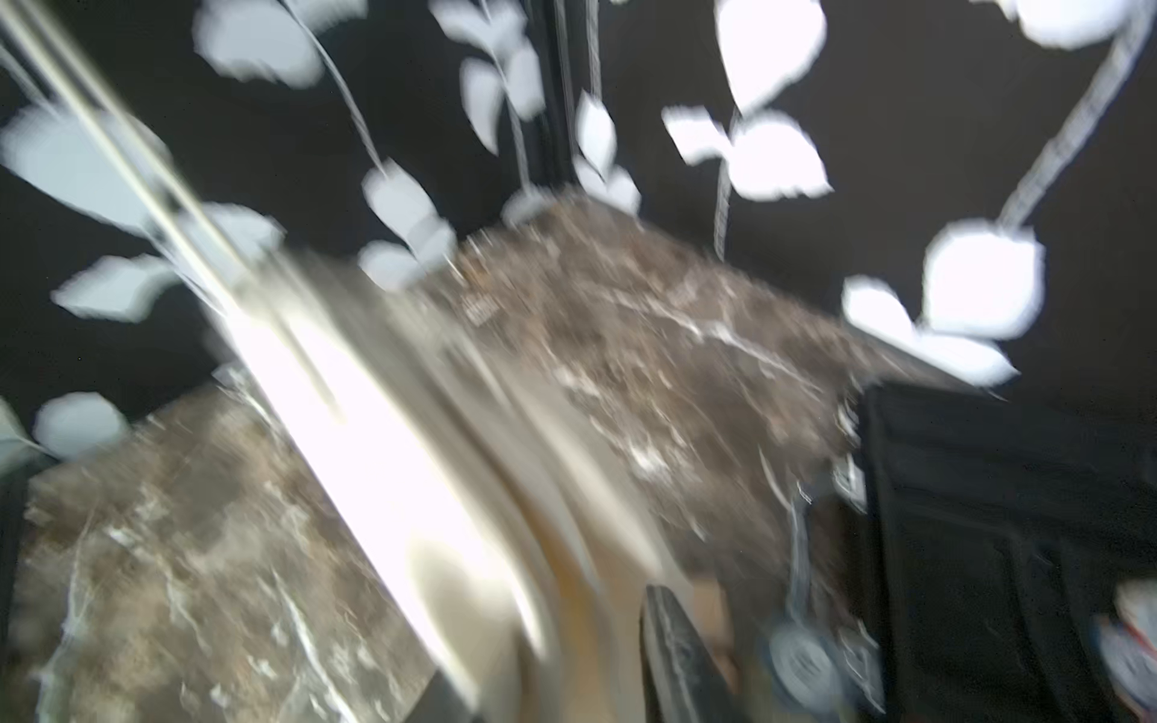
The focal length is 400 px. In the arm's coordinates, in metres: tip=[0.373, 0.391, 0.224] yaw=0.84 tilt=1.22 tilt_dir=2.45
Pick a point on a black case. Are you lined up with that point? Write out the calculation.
Black case: at (1010, 523)
Going straight down, the gripper lands at: (614, 712)
Gap right in the image ≈ 0.267 m
Gap up in the image ≈ 0.089 m
Image right, in the arm's axes = (cos(yaw), sin(yaw)) = (cos(0.84), sin(0.84)) = (0.667, 0.745)
Image up, in the arm's axes = (-sin(yaw), cos(yaw)) = (-0.745, 0.667)
Move = gap right · image right + gap up · image up = 0.267 · (0.667, 0.745) + 0.089 · (-0.745, 0.667) = (0.112, 0.258) m
Target = tip + move = (0.373, 0.391) + (0.112, 0.258) = (0.485, 0.649) m
Distance to move = √(0.112² + 0.258²) = 0.281 m
Lined up (within 0.02 m)? 0.281 ≥ 0.02, so no
